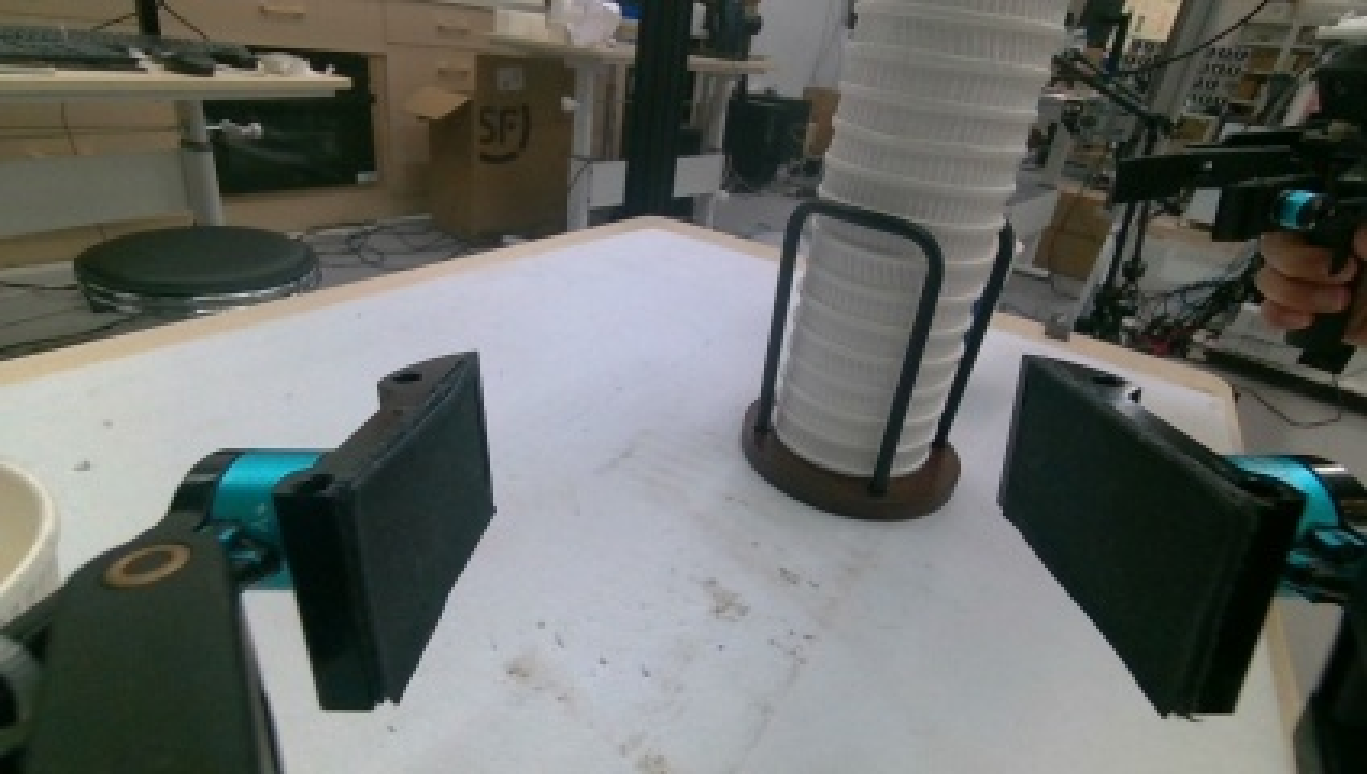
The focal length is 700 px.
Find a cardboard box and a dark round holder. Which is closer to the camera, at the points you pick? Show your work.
Cardboard box: pixel (501, 127), depth ≈ 246.5 cm
Dark round holder: pixel (881, 498), depth ≈ 30.6 cm
Depths: 30.6 < 246.5
Answer: dark round holder
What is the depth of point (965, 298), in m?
0.287
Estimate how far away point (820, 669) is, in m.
0.231
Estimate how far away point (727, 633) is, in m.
0.241
